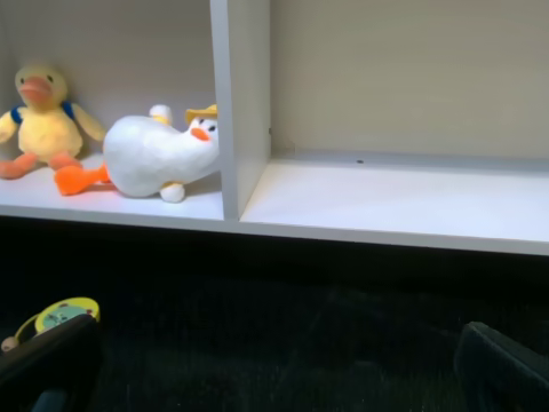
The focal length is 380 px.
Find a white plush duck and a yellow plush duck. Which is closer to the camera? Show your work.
White plush duck: at (158, 158), depth ≈ 33.5 cm
Yellow plush duck: at (46, 119), depth ≈ 41.7 cm
Depths: 33.5 < 41.7
Closer: white plush duck
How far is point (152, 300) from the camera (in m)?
0.368
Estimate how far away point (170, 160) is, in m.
0.337
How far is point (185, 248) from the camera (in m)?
0.450
